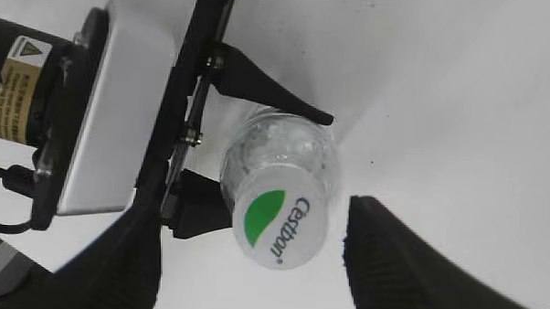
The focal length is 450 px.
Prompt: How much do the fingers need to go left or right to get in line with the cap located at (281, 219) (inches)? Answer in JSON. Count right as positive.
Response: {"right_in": 0.3}

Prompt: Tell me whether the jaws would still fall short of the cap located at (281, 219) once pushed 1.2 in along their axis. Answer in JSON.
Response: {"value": false}

